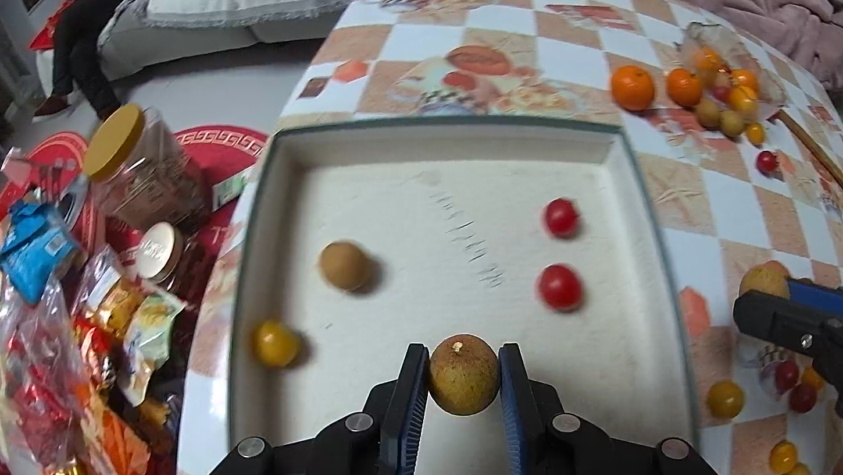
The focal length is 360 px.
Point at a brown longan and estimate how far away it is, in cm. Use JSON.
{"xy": [464, 383], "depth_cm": 10.5}
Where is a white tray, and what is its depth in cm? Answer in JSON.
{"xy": [438, 135], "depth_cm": 19.7}
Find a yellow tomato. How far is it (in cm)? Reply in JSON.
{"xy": [276, 343], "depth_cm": 14.7}
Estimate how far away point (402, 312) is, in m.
0.174
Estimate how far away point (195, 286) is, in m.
0.352
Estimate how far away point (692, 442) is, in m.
0.128
